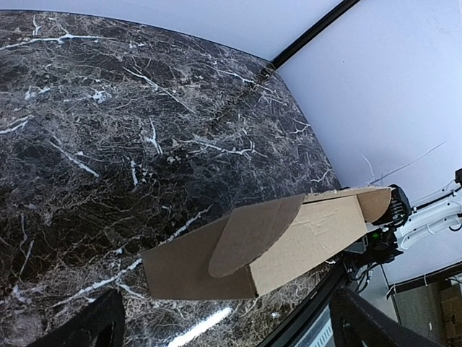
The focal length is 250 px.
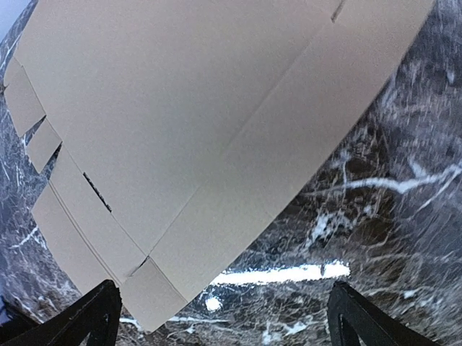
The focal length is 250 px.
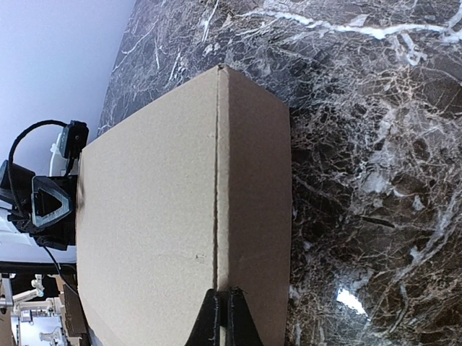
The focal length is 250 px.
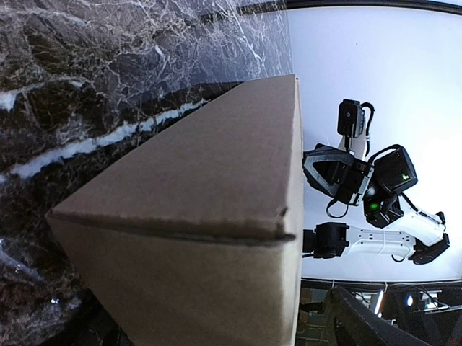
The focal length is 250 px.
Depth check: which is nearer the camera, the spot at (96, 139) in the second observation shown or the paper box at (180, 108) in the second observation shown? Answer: The paper box at (180, 108) in the second observation shown
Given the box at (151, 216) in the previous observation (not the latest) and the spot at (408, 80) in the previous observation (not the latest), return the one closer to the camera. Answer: The spot at (408, 80) in the previous observation (not the latest)
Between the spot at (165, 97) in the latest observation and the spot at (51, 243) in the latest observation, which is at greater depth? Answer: The spot at (165, 97) in the latest observation
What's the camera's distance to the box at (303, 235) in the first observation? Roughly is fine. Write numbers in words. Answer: Twenty centimetres
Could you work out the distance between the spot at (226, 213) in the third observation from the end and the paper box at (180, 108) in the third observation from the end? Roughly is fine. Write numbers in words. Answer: Nine centimetres
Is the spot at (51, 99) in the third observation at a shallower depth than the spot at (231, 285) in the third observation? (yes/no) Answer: No
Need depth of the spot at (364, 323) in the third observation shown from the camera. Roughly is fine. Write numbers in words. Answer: Ten centimetres
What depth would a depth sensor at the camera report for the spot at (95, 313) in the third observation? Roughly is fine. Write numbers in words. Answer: Twenty-one centimetres
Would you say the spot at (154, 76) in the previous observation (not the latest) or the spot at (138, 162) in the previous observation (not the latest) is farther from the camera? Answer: The spot at (154, 76) in the previous observation (not the latest)
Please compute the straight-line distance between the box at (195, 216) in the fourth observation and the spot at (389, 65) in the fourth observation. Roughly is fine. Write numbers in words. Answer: Eighty-nine centimetres
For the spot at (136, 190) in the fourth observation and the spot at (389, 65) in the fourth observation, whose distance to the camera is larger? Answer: The spot at (389, 65) in the fourth observation
